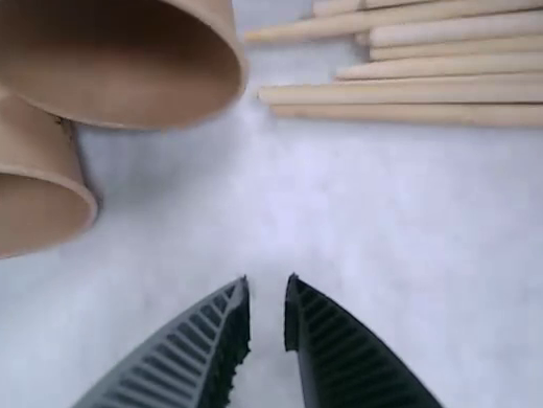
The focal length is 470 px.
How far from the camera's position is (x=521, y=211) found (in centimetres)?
12.4

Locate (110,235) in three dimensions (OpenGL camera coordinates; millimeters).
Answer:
(-62, -12, -183)

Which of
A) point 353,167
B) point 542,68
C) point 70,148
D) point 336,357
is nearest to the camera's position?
point 336,357

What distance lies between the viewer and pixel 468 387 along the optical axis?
0.125 m

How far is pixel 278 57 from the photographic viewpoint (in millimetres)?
160

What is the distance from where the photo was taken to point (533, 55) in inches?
4.86

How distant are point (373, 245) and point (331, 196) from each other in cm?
2.0

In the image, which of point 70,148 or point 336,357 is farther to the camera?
point 70,148

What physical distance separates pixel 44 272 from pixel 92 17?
4.00 inches

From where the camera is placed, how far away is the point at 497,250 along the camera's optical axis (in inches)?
4.94

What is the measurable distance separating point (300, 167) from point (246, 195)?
21 mm

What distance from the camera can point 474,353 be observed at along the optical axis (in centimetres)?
12.5

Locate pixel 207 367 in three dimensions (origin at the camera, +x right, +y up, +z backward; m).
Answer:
(-0.013, -0.034, -0.098)

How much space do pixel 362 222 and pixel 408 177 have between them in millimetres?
19

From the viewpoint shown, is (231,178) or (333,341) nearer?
(333,341)

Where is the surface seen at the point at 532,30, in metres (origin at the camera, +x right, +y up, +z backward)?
(0.068, 0.045, -0.124)

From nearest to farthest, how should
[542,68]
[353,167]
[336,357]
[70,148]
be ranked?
[336,357], [542,68], [353,167], [70,148]

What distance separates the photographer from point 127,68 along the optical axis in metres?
0.178

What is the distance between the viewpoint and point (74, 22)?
165mm

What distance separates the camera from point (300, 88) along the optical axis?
14.9 centimetres

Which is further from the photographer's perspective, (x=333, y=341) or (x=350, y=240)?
(x=350, y=240)

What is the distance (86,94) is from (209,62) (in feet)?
0.151

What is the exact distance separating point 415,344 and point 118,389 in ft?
0.265
